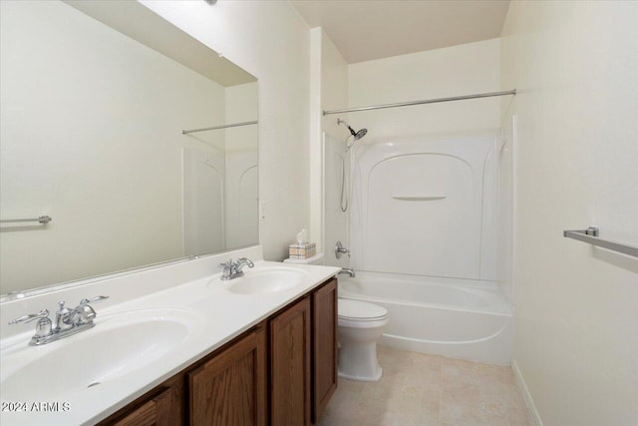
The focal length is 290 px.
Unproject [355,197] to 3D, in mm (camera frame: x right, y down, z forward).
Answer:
(423, -185, 3377)

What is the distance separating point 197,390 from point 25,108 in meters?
0.94

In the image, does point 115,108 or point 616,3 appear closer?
point 616,3

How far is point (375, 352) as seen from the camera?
2.07 meters

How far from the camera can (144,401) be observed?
0.60m

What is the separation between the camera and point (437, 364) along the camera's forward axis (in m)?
2.20

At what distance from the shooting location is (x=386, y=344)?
8.09 ft

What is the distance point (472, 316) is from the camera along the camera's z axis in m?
2.25

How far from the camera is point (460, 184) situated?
9.75ft

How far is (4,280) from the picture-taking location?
80 cm

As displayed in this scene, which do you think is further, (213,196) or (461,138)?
(461,138)

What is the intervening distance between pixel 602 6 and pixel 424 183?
2.25 meters

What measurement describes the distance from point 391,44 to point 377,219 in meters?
1.82

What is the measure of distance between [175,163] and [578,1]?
5.52 ft

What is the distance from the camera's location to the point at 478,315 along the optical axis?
2229 millimetres

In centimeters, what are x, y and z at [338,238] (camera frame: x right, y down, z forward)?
(20, 27, 305)

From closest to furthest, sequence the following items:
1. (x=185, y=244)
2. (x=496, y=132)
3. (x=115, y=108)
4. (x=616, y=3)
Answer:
(x=616, y=3) → (x=115, y=108) → (x=185, y=244) → (x=496, y=132)

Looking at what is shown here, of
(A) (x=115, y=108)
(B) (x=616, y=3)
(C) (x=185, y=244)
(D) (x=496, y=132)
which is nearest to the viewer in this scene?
(B) (x=616, y=3)

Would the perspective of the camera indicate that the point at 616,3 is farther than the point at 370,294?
No

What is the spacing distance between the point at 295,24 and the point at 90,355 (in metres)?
2.53

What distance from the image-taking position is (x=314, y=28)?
2.59 m

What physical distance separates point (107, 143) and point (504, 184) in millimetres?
2781

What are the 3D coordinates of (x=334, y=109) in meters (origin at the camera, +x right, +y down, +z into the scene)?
(0.16, -1.06, 2.96)
